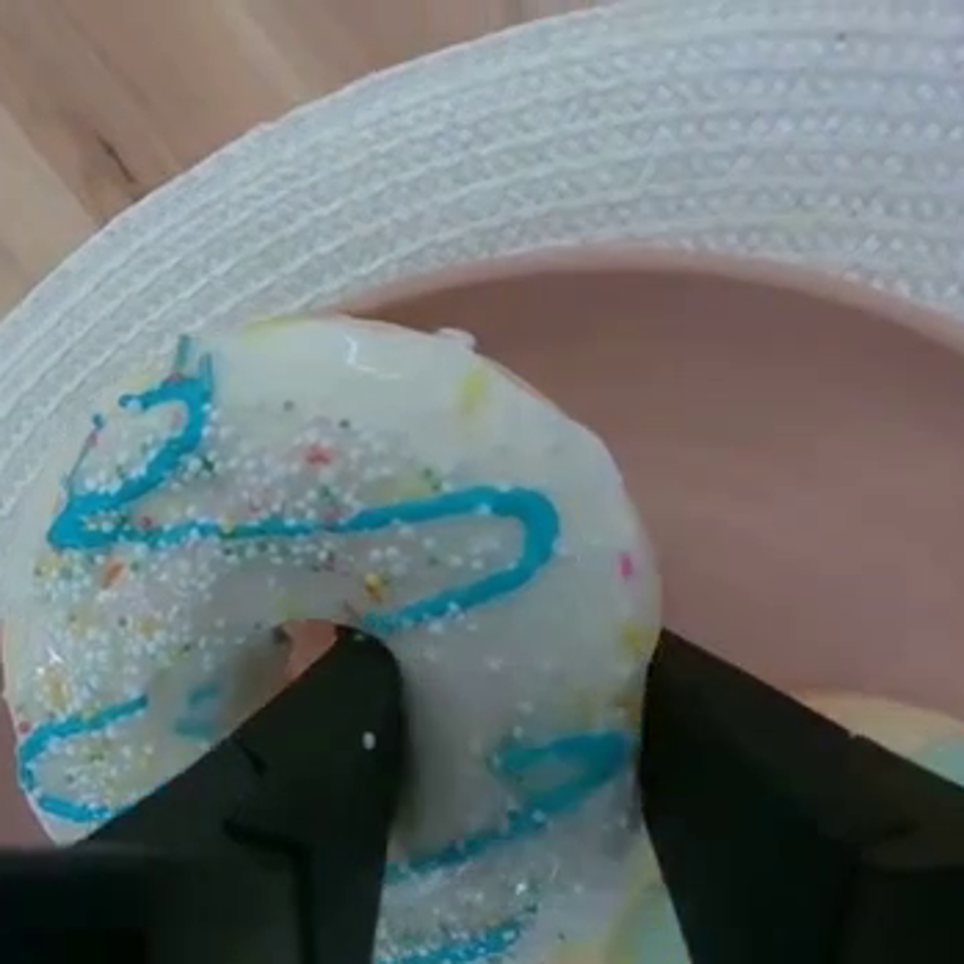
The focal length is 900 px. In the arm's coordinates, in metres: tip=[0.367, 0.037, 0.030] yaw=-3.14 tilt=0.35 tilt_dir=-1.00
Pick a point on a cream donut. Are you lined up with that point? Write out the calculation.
Cream donut: at (341, 592)
Spot straight below the gripper: (507, 650)
Offset right in the image ≈ -0.015 m
Offset up in the image ≈ 0.010 m
Image right, in the arm's axes = (cos(yaw), sin(yaw)) = (cos(-3.14), sin(-3.14)) = (-1.000, -0.002)
Image up, in the arm's axes = (-sin(yaw), cos(yaw)) = (0.002, -1.000)
Move = offset right × image right + offset up × image up = -0.015 × (-1.000, -0.002) + 0.010 × (0.002, -1.000) = (0.015, -0.010) m
New position = tip + move = (0.367, 0.037) + (0.015, -0.010) = (0.382, 0.027) m
Length of the move = √(0.015² + (-0.010)²) = 0.018 m
Lined up (within 0.02 m)? 0.018 < 0.02, so yes
